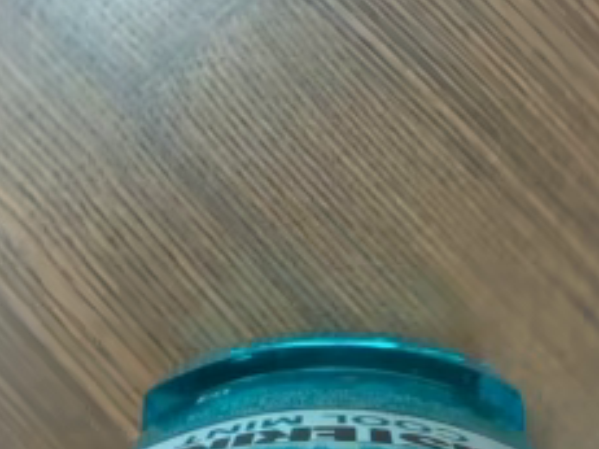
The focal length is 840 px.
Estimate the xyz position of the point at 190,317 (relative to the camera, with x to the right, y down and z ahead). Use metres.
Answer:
(-0.026, 0.022, 0.203)

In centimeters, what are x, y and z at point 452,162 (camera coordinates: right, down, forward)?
(3.5, -1.4, 19.3)

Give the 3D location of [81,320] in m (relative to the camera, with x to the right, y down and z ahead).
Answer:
(-0.053, 0.023, 0.206)

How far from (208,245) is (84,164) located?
0.04m

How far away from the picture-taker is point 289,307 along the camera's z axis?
0.654 ft

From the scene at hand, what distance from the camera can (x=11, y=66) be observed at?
0.21m

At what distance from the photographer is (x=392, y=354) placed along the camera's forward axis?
0.19 m

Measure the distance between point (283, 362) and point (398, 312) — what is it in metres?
0.03

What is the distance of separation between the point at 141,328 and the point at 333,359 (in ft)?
0.16

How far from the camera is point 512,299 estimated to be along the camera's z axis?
0.19 metres

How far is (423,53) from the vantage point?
193 mm

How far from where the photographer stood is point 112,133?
0.20 meters

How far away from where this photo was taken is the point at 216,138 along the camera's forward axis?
7.88 inches

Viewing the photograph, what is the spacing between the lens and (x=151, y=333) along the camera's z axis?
0.20 m

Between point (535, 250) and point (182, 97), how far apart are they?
0.09 m

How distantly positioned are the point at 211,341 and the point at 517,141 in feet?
0.28

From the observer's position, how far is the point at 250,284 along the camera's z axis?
20.0 cm

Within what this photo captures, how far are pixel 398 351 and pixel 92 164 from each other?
0.09 meters
